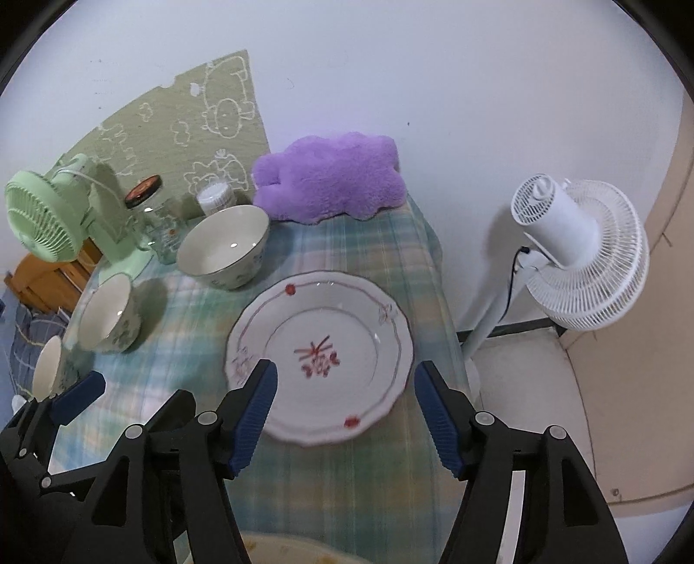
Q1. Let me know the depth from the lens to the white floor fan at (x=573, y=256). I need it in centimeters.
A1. ~31 cm

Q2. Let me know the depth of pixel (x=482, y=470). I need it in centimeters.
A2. ~5 cm

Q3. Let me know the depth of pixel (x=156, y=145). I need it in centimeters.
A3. ~33 cm

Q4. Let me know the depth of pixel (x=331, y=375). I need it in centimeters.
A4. ~24 cm

